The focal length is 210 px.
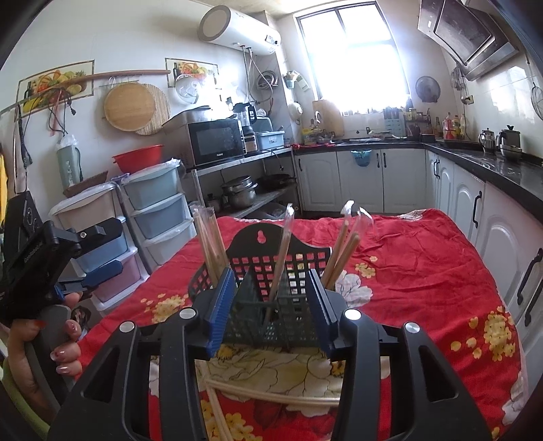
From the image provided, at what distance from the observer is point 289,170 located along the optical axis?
6.668 feet

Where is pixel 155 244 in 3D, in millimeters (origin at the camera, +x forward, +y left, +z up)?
(938, 573, -105)

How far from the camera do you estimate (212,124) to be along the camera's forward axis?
1.131 metres

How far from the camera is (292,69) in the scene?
2053 mm

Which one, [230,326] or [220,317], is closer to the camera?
[220,317]

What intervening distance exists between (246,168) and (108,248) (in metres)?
1.496

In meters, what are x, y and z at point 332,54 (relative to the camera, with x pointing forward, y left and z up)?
(1.809, -0.761, 2.034)

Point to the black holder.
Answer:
(268, 271)

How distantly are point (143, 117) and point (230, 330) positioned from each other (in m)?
1.369

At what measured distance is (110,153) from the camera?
3.033 ft

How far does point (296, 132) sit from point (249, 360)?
234.1 centimetres

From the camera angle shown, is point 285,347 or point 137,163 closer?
point 285,347

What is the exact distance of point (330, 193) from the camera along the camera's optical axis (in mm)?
1940

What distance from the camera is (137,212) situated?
0.852 m

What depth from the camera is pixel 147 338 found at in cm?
6.2

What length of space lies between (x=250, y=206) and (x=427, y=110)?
2.048 m

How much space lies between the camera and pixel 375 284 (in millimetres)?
318

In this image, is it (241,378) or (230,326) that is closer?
(241,378)
